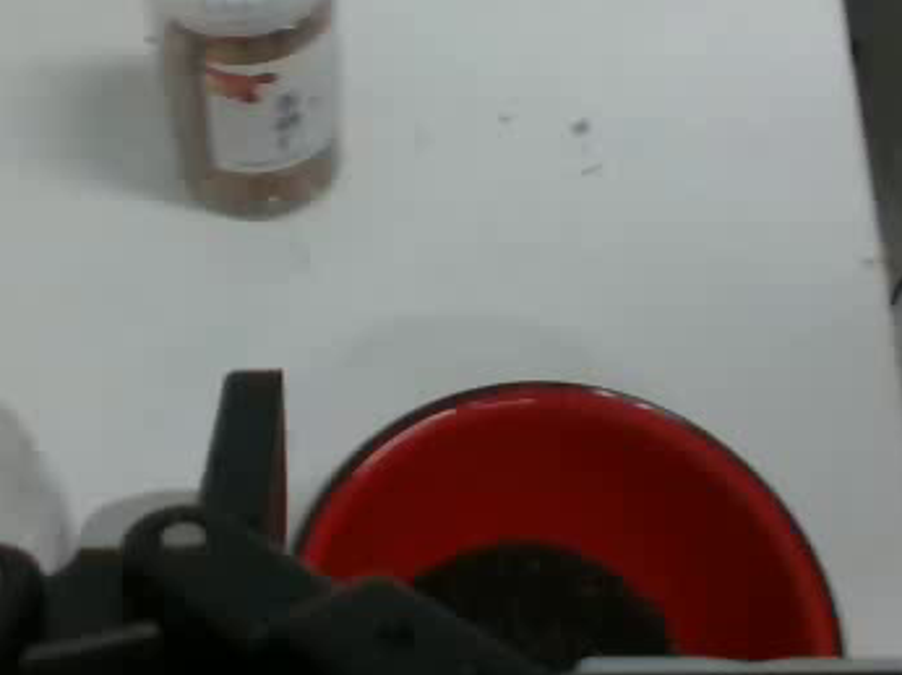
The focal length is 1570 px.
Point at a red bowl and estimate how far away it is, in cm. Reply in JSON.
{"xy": [585, 491], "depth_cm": 48.4}
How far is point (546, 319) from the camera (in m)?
0.55
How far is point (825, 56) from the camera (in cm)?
61.5
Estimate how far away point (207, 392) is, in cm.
53.4
